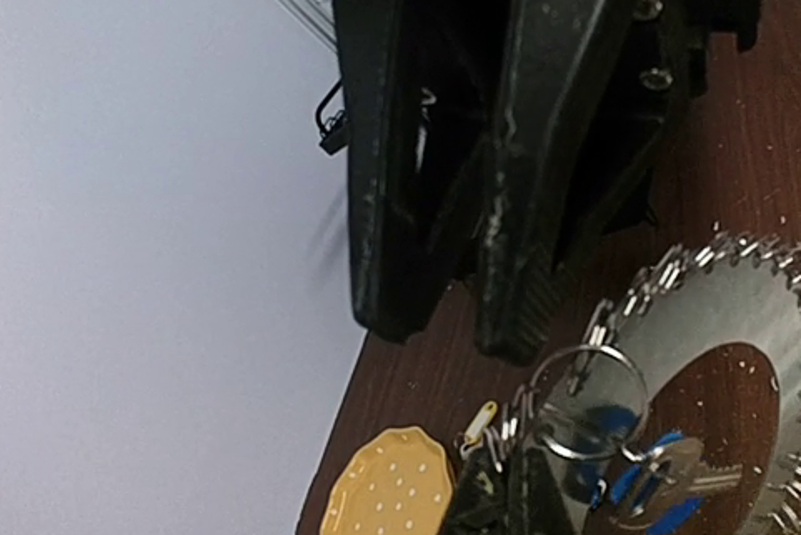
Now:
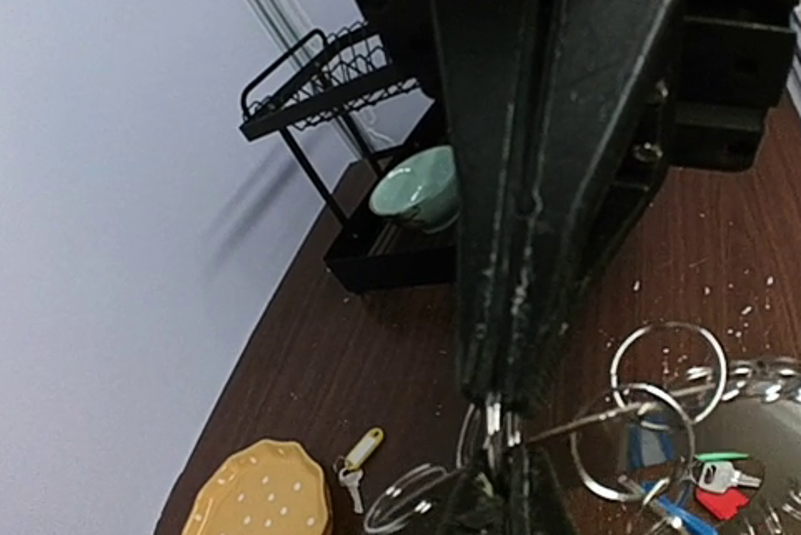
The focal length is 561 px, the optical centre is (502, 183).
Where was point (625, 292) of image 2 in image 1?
[706, 235]
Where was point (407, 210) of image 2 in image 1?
hidden
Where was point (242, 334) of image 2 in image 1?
[357, 337]
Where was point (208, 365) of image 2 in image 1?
[329, 371]
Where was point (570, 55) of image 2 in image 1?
moved
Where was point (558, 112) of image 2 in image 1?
moved
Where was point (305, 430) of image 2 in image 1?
[425, 415]
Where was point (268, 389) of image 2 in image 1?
[387, 383]
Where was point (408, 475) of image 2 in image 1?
hidden
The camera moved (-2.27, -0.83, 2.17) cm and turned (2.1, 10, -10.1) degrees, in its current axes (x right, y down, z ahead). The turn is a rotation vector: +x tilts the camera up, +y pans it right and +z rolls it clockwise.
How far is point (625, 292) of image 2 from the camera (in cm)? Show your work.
In image 1: (706, 235)
Lens distortion: too large to triangulate
Depth ≈ 47.4 cm
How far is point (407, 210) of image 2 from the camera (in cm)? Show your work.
In image 1: hidden, so can't triangulate
Depth ≈ 59.0 cm
